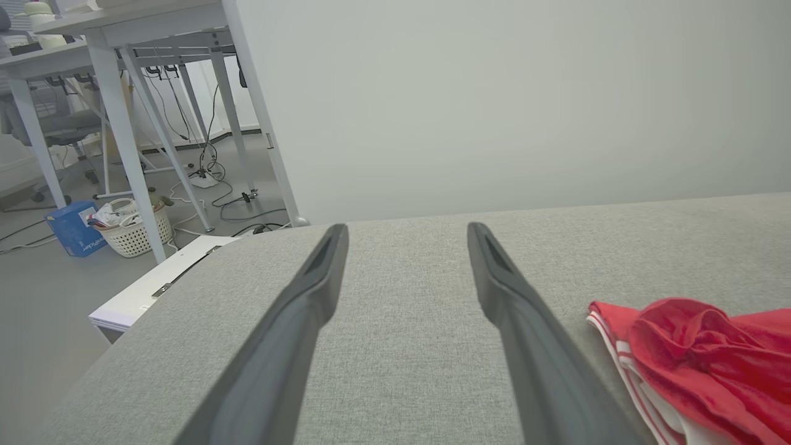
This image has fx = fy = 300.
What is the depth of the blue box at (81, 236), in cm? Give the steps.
Actual size ≈ 23.6 cm
Opposite edges: (67, 206), (90, 253)
Apparent size = √((90 − 67)² + (253 − 206)²) = 52 px
Distance = focal length × actual size ÷ apparent size = 300 × 23.6 ÷ 52 = 136.2 cm
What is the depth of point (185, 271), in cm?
74.7
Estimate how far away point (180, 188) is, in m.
1.946
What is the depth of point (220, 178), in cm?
194.6
